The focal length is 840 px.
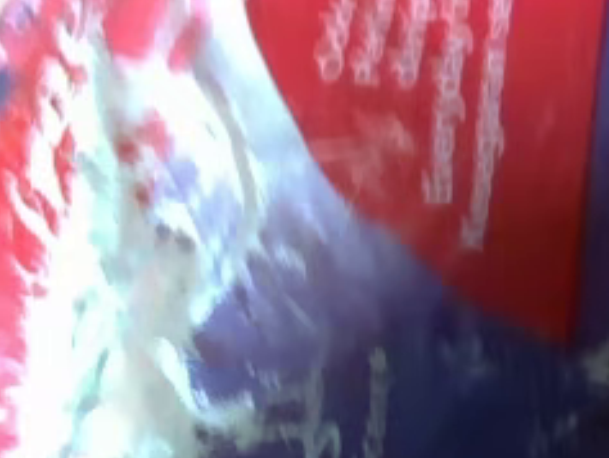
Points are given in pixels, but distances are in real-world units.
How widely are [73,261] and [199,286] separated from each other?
0.021m

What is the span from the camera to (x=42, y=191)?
0.347 feet

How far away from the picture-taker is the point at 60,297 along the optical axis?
0.334 ft

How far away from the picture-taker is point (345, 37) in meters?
0.083

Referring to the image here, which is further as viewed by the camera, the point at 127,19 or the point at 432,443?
the point at 127,19

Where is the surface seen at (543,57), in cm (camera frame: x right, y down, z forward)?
(2.2, -1.5, 7.4)

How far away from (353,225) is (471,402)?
0.020m

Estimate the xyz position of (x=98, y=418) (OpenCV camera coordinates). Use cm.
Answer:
(-2.2, 2.1, 9.2)

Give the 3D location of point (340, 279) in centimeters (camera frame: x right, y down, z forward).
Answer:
(0.4, 0.5, 7.9)

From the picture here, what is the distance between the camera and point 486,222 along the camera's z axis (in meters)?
0.075

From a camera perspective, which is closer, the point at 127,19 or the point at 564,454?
the point at 564,454

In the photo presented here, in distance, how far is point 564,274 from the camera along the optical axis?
0.236 feet

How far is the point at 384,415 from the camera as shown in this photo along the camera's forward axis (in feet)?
0.249

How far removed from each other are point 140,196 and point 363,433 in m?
0.037

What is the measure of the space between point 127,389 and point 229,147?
28mm

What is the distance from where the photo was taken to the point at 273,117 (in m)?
0.085

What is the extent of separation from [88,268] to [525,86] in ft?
0.176

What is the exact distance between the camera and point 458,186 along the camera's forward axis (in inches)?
2.99

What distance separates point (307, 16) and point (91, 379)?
0.046 meters

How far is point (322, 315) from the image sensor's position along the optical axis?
0.080 meters

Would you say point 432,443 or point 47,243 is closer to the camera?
point 432,443
